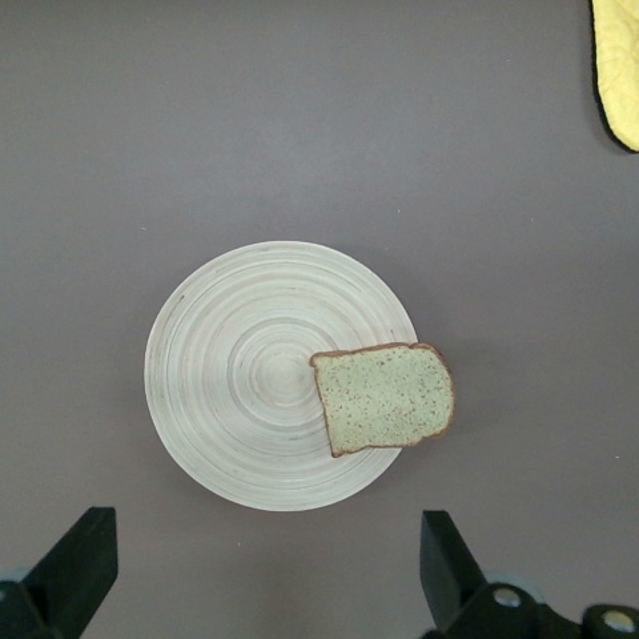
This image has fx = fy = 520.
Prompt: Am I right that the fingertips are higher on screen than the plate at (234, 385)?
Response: No.

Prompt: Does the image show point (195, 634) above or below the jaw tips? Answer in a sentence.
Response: Point (195, 634) appears below the jaw tips in the image.

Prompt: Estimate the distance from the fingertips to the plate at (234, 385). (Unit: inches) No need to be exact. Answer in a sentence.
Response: The Euclidean distance from the gripper fingertips to the plate at (234, 385) is 17 in.

